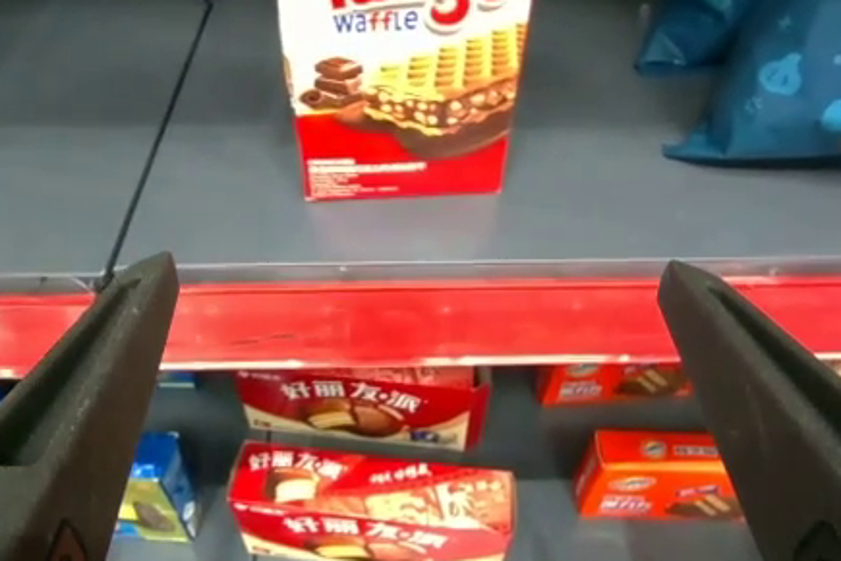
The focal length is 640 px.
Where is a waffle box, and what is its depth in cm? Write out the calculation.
Pixel: (405, 68)
Endpoints: (285, 74), (521, 74)
Apparent size = 521 − 285 = 236 px
Real size ≈ 9.6 cm
Depth = focal length × real size ÷ apparent size = 640 × 9.6 ÷ 236 = 26.0 cm
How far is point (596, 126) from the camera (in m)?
0.340
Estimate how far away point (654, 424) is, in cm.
65.1
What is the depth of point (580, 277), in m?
0.273
